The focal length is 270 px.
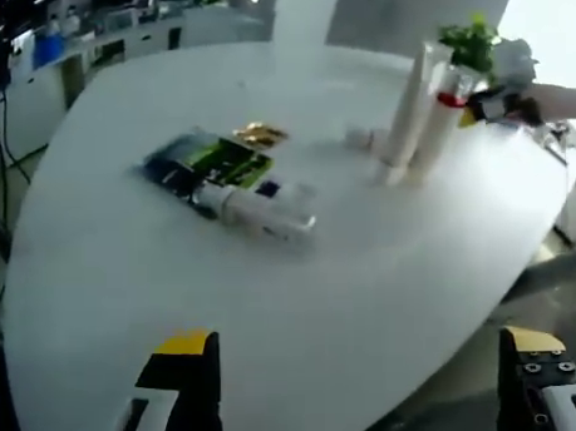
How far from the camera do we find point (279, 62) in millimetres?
705

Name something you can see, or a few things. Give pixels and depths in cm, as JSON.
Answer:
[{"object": "white bottle", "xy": [260, 208], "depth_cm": 23.9}, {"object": "broad white desk", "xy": [338, 288], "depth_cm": 21.3}, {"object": "green plant", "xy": [468, 41], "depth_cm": 67.6}, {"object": "flat dark tray", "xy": [206, 162], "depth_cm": 31.5}, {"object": "small gold packet", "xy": [260, 134], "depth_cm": 37.5}]

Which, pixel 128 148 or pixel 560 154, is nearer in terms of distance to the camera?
pixel 128 148

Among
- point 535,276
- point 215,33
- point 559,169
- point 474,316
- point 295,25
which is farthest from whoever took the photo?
point 295,25

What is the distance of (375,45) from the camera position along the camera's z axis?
2512 millimetres

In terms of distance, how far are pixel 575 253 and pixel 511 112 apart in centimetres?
23.6

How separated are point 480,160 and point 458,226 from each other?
0.816 ft

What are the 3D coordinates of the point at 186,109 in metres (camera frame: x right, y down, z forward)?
(-0.190, -0.185, 0.427)

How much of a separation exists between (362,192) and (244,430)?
0.270 m

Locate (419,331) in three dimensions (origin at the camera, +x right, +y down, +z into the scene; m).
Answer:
(0.105, 0.097, 0.185)

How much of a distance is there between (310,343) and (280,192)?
0.536ft

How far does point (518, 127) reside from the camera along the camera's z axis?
26.72 inches

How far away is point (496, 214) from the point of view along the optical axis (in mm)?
301

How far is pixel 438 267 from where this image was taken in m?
0.232

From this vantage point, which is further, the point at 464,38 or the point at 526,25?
the point at 526,25

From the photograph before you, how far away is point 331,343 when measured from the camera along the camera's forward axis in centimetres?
18.0

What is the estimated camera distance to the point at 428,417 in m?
0.133

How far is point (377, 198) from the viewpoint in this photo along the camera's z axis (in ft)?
0.980
